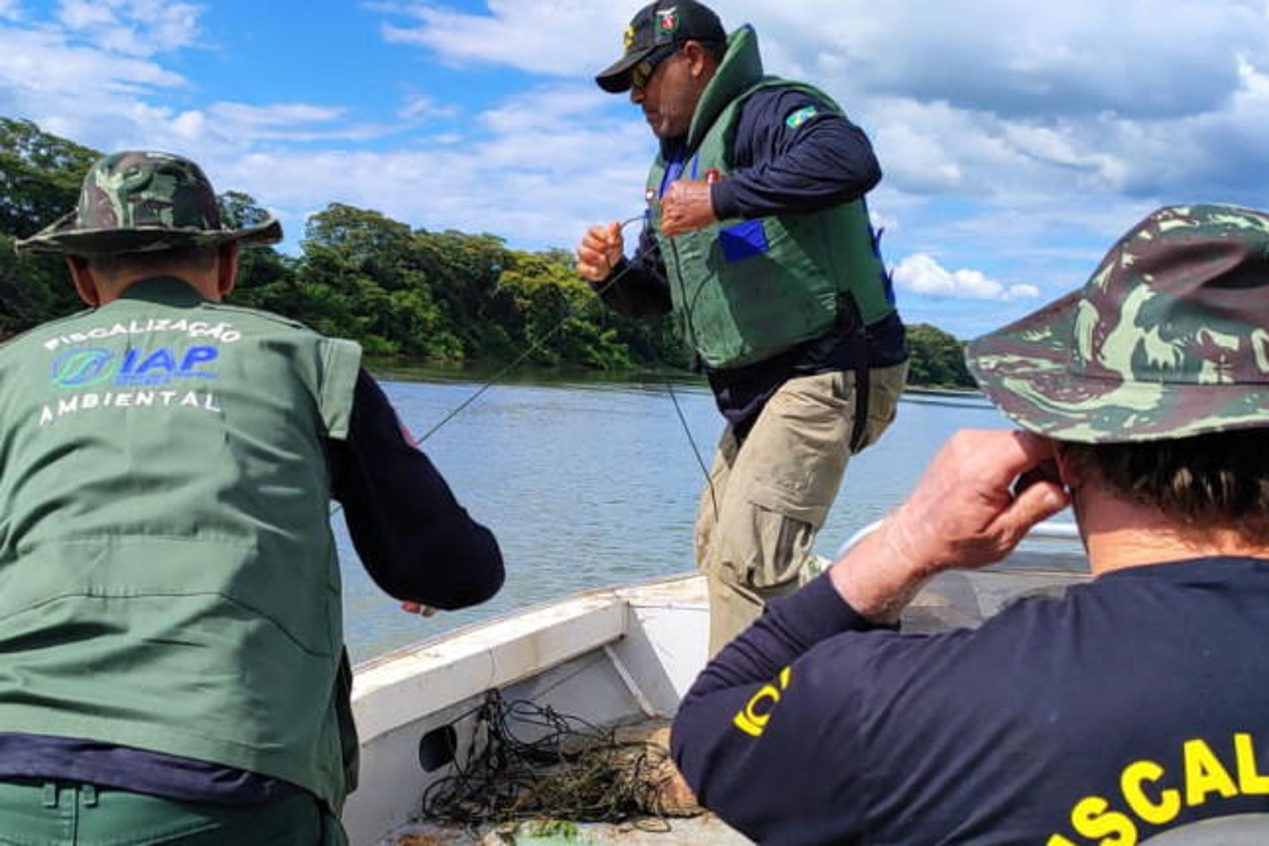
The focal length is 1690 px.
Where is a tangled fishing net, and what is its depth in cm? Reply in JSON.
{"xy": [557, 772], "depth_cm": 345.6}
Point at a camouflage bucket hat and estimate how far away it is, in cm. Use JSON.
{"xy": [144, 211], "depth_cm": 232.7}
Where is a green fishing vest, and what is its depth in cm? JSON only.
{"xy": [768, 252], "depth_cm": 321.3}
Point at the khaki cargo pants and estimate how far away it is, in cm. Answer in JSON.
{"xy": [782, 492], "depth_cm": 315.6}
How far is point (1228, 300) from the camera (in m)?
1.781
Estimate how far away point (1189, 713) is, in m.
1.675
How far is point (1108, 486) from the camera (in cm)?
180.8
